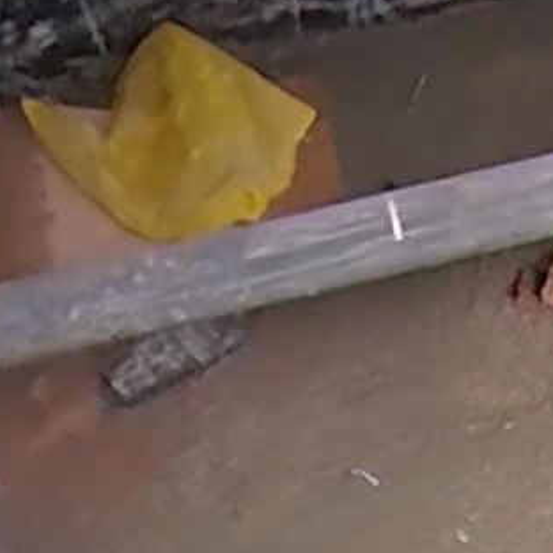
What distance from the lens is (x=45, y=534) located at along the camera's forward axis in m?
0.853

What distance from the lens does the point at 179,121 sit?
981 mm

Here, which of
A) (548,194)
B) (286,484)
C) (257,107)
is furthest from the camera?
(257,107)

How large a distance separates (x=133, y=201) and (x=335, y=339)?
24.3 cm

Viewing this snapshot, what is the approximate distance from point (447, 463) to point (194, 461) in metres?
0.196

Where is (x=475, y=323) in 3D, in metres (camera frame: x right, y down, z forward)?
(0.154, 0.036, 0.869)

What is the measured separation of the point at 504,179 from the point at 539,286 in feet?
0.808

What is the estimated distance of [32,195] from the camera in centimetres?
102.3

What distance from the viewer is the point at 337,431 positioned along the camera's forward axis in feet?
2.754

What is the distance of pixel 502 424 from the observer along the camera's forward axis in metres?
0.824

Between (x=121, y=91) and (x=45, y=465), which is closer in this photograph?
(x=45, y=465)

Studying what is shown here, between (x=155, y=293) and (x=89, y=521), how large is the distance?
10.65 inches

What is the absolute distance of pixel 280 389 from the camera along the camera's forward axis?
87.7 centimetres

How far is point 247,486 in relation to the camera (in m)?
0.832

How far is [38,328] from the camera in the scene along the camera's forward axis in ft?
2.215

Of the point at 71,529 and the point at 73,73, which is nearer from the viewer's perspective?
the point at 71,529

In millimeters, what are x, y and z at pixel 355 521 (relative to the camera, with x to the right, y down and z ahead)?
(56, 178, 806)

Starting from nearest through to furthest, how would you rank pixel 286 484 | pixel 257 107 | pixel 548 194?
pixel 548 194, pixel 286 484, pixel 257 107

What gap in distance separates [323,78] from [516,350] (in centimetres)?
33.7

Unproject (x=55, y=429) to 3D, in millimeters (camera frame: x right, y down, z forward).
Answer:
(-166, 117, 873)

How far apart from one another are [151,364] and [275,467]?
124 mm

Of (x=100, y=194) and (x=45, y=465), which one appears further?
(x=100, y=194)

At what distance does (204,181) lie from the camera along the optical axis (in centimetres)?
94.4
